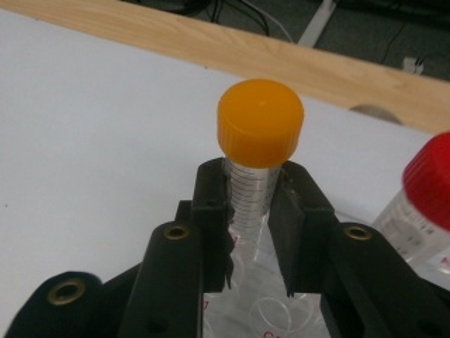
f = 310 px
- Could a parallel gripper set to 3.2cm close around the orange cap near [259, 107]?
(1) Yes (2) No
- 1
